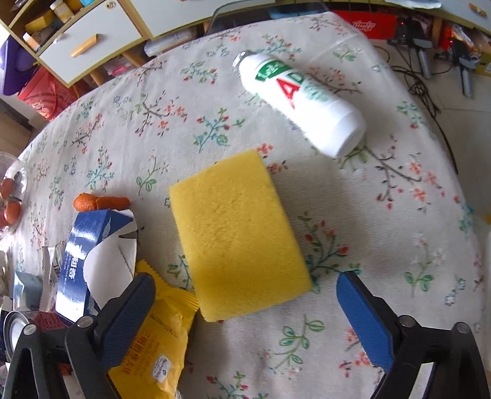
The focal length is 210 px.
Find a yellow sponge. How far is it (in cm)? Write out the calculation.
Position in the image: (236, 233)
Opposite edges: (184, 255), (287, 218)
Size in the image = √((287 − 184)² + (255 − 218)²) = 109 px
True size ≈ 6.0 cm
Distance = focal length × true size ÷ size in the image = 210 × 6.0 ÷ 109 = 11.6 cm
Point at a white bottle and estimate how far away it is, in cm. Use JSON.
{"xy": [301, 101], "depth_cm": 11.3}
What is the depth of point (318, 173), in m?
0.133
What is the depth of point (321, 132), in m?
0.112
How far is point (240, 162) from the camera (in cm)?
11.7
